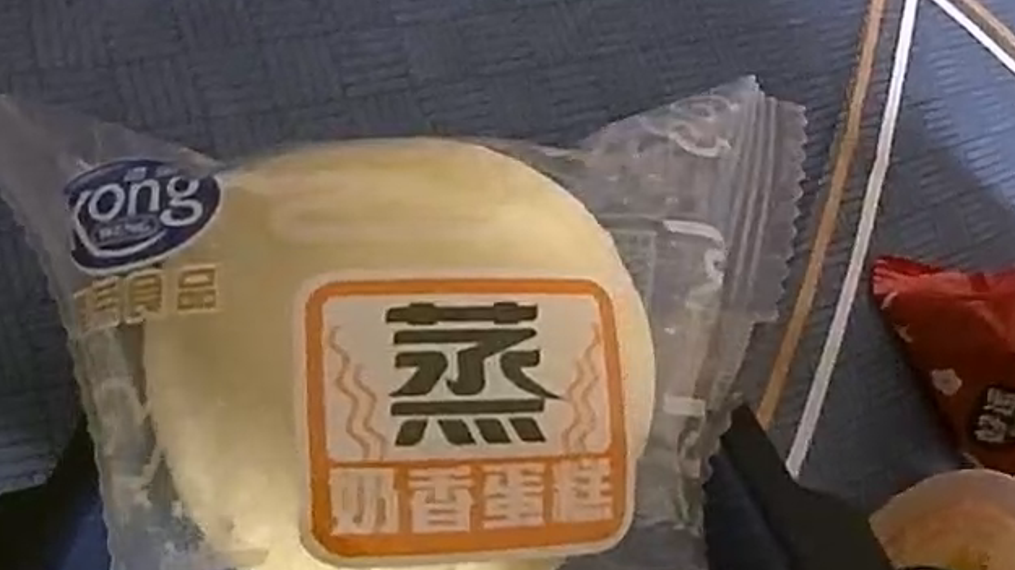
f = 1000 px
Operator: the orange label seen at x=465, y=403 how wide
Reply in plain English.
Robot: 3.1 cm or so.
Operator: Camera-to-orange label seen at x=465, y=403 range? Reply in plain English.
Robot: 9.1 cm from the camera.
